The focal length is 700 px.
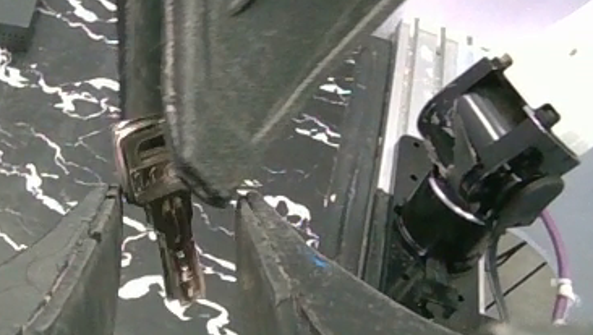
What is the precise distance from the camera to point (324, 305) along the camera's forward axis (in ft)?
0.285

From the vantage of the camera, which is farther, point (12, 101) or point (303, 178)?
point (303, 178)

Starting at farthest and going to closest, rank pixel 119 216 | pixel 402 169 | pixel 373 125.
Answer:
pixel 373 125 > pixel 402 169 > pixel 119 216

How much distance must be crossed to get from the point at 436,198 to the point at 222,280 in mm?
153

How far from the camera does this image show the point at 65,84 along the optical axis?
1.731ft

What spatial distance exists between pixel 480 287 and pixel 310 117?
0.187 metres

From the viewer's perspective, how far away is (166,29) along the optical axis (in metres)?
0.131

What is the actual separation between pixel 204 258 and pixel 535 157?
212 mm

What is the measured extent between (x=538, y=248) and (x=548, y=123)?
0.189 meters

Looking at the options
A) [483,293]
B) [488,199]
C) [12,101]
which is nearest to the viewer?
[488,199]

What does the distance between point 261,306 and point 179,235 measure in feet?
0.147

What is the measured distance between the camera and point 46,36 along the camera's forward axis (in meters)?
0.555

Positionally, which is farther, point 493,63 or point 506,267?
point 506,267

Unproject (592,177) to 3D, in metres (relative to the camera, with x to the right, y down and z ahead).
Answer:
(0.257, 0.007, 0.666)

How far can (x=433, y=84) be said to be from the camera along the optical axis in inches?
27.15

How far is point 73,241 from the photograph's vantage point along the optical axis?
0.105 m

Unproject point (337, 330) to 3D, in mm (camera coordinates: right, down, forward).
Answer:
(4, 17, 76)

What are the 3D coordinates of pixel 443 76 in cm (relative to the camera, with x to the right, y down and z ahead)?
(13.8, -8.9, 70.3)

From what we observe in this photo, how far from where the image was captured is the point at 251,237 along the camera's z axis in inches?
4.78

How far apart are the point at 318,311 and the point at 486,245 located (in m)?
0.450

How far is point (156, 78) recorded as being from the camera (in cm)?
14.1

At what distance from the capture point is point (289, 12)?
143mm

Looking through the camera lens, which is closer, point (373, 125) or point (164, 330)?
point (164, 330)
